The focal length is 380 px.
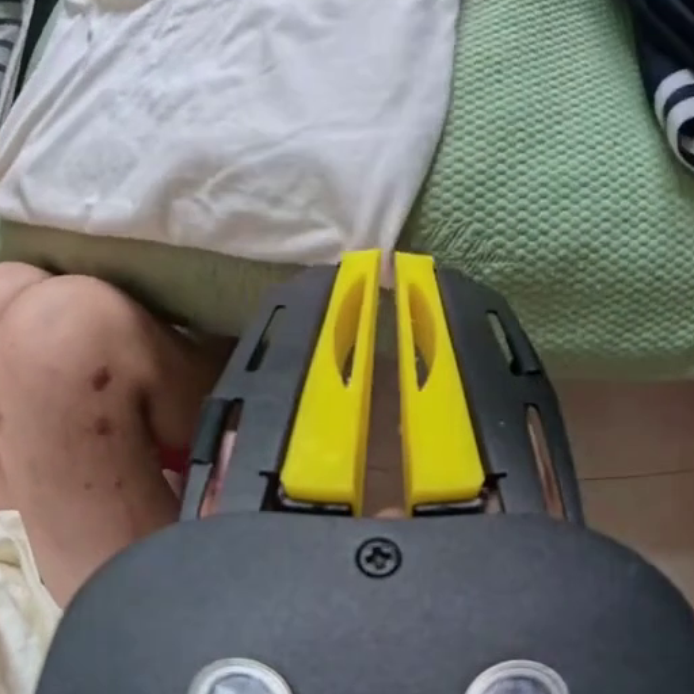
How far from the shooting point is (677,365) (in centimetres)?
19.0

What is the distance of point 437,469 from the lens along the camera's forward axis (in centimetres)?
6.8

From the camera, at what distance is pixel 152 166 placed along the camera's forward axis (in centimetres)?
23.8

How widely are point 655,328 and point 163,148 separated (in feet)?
1.159

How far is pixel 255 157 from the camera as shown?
21.1cm

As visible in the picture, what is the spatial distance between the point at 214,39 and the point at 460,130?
213mm

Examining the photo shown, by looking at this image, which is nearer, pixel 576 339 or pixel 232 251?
pixel 576 339

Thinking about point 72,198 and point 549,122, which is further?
point 72,198

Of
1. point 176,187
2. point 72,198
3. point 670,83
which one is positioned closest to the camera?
point 670,83

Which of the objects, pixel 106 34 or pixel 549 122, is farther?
pixel 106 34

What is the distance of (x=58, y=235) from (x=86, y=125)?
4.12 inches

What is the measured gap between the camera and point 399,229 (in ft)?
0.635

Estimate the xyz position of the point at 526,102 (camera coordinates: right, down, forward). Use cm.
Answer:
(10.3, -13.9, 17.2)

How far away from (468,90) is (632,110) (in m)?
0.107

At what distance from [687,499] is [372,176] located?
79.8 cm

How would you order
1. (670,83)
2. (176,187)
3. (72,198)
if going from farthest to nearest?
(72,198) → (176,187) → (670,83)

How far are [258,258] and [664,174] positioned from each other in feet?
0.831

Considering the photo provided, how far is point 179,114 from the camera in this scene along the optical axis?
23.0 cm

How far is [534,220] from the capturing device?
18.0 cm

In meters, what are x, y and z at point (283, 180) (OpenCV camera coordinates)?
(-0.039, -0.096, 0.207)

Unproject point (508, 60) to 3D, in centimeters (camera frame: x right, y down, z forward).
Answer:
(9.6, -17.0, 17.0)

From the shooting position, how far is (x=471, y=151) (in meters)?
0.179

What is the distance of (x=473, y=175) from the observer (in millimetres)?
181
